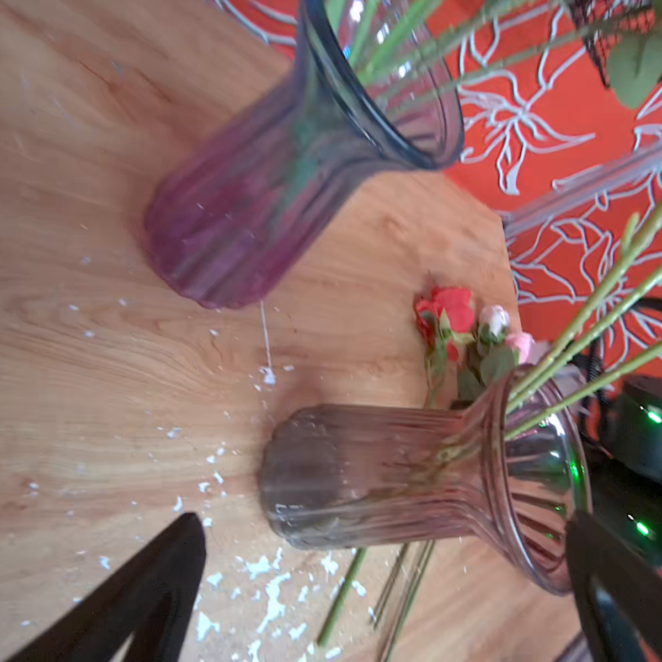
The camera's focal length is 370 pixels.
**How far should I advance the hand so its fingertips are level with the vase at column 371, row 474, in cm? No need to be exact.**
Approximately 10 cm.

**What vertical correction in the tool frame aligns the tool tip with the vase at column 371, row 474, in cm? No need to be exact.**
Down by 9 cm.

